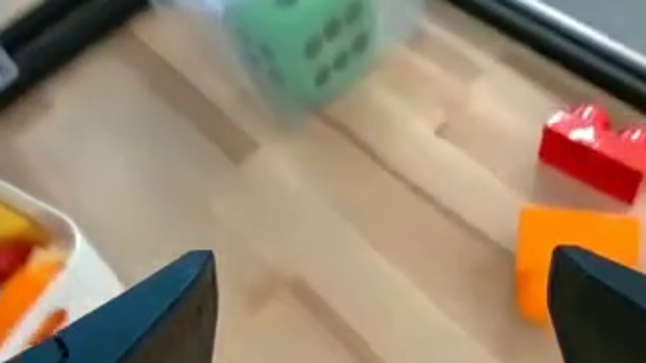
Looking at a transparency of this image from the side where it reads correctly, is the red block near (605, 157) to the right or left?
right

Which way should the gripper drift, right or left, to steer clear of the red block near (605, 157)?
left

